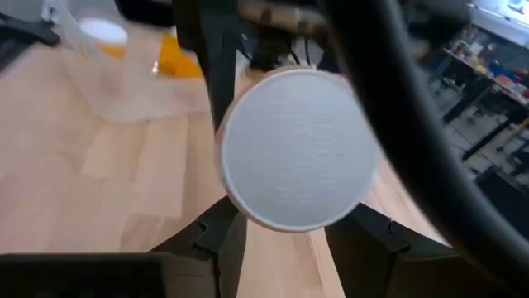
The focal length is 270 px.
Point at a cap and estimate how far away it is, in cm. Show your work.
Location: (294, 149)
Edge pixels: (261, 80), (328, 225)
Size in the image = √((328 − 261)² + (225 − 80)²) = 160 px
Actual size ≈ 4.3 cm
Depth = focal length × actual size ÷ size in the image = 270 × 4.3 ÷ 160 = 7.3 cm
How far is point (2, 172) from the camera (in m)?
0.203
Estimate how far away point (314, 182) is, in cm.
7.0
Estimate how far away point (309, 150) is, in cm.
6.9
